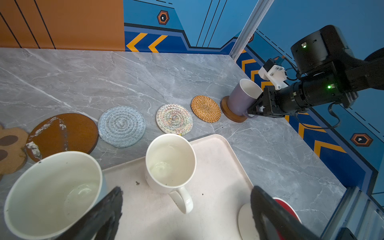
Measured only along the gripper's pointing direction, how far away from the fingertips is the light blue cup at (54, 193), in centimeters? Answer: 7.0 cm.
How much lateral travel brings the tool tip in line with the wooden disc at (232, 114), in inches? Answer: 6.3 in to the right.
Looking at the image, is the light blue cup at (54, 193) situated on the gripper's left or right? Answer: Left.
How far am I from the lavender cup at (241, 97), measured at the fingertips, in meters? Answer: 0.380 m.
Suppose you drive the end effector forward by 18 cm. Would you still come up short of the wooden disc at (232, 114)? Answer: Yes.
